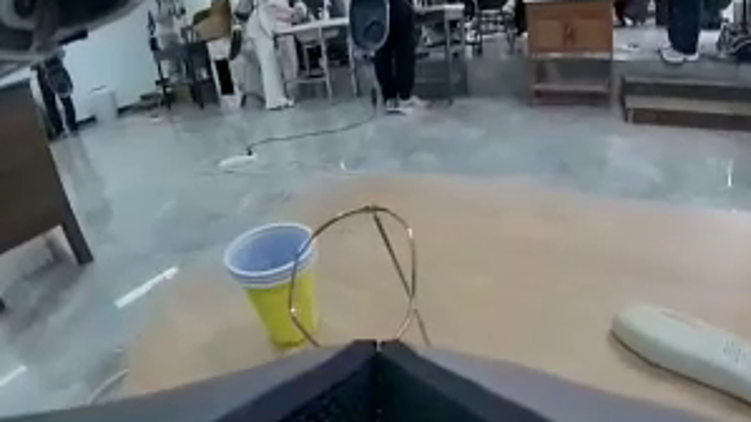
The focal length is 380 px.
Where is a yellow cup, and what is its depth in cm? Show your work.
Pixel: (262, 254)
Edges: (245, 286), (316, 283)
Size in the image = √((316 − 245)² + (286 − 283)²) = 71 px
Physical size ≈ 5.3 cm
Depth = focal length × physical size ÷ size in the image = 380 × 5.3 ÷ 71 = 28.4 cm
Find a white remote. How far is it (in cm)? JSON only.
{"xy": [669, 340], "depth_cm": 20.9}
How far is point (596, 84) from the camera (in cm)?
254.7
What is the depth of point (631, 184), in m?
1.43
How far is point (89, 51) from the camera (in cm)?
474.7
